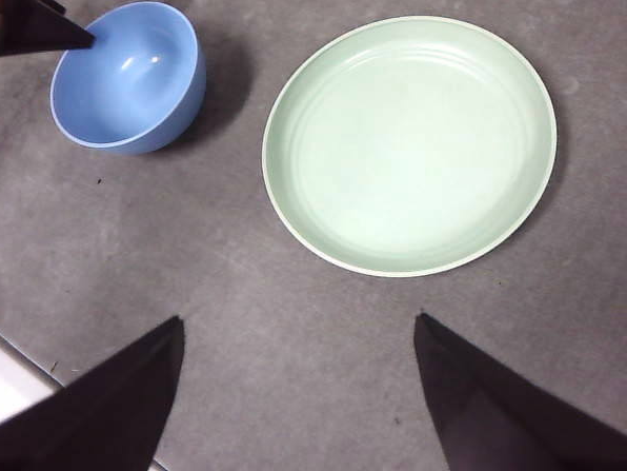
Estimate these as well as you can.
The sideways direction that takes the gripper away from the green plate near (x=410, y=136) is left.
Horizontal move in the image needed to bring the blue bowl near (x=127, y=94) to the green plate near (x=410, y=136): right.
